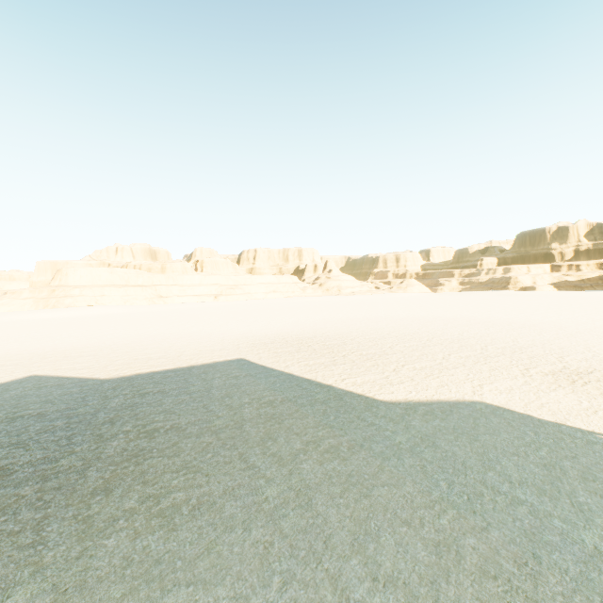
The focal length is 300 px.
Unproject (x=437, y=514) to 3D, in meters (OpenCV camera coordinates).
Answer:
(2.37, 3.71, 5.25)

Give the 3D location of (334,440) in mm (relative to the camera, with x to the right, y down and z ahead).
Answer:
(848, 3626, 7867)

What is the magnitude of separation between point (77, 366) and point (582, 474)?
20749 mm

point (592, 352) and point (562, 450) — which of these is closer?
point (562, 450)

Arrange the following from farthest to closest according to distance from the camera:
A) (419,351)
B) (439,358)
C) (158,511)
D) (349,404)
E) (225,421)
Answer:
(419,351), (439,358), (349,404), (225,421), (158,511)

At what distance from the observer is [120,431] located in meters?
8.77

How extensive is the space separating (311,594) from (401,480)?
2934mm

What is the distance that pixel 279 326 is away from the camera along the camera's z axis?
3069cm

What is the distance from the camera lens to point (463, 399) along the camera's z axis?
10281 mm

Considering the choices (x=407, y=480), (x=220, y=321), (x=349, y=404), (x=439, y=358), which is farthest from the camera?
(x=220, y=321)

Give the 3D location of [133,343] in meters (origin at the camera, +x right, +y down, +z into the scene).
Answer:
(-13.04, 3.25, 23.38)

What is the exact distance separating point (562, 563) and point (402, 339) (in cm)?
1762

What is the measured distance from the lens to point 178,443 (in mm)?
7965

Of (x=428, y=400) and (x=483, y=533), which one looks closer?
(x=483, y=533)

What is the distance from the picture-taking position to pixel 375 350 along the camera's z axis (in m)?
18.2

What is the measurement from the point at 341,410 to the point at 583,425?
6605mm

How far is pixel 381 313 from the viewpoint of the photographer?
41031 mm

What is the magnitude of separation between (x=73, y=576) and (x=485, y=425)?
938cm

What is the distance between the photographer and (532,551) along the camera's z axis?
4484mm

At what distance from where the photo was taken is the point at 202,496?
19.4 ft

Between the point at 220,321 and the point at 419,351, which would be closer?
the point at 419,351

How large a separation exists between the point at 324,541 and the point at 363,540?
612mm

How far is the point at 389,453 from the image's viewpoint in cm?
718
